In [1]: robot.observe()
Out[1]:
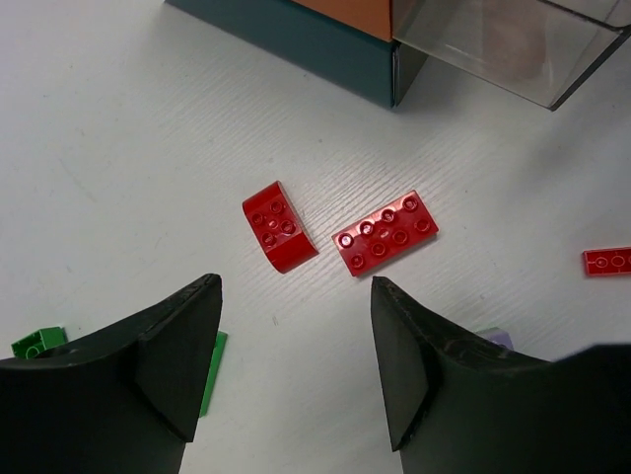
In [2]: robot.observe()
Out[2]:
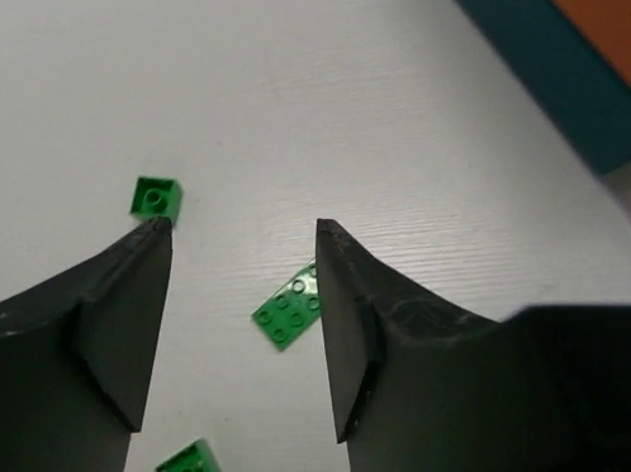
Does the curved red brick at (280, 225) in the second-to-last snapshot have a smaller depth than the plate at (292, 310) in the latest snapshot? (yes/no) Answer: Yes.
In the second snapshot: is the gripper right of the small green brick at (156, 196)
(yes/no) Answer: Yes.
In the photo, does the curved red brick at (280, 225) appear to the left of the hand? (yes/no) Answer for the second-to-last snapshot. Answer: Yes.
